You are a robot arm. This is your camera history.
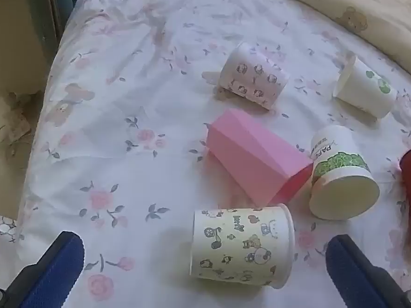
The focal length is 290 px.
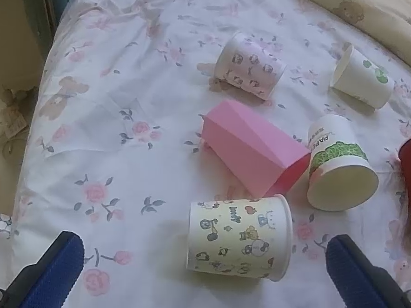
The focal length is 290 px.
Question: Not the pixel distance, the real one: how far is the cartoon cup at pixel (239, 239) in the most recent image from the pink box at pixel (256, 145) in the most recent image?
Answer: Around 8.5 cm.

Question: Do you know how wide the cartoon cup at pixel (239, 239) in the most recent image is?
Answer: I'd estimate 7.2 cm.

